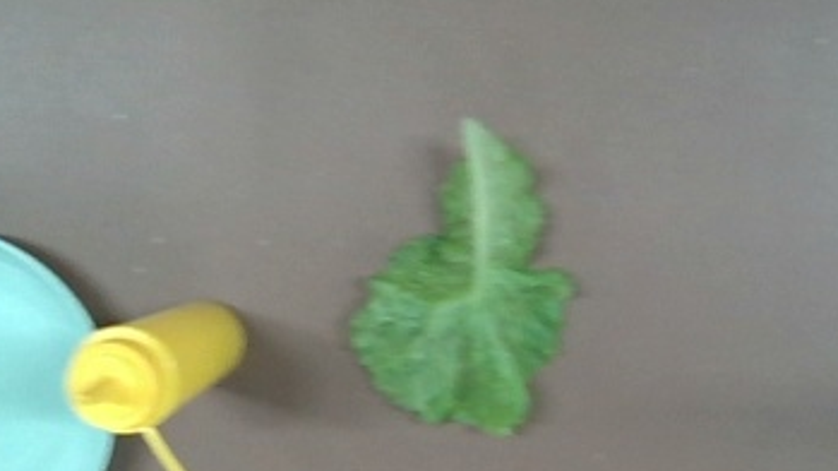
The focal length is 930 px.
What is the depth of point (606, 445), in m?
0.54
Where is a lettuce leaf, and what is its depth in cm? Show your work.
Pixel: (457, 328)
Edge pixels: (415, 415), (533, 178)
Apparent size = √((533 - 415)² + (415 - 178)²) = 265 px
True size ≈ 14.9 cm
Depth = focal length × true size / apparent size = 930 × 14.9 / 265 = 52.3 cm
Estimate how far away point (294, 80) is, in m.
0.52
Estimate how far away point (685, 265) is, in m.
0.53
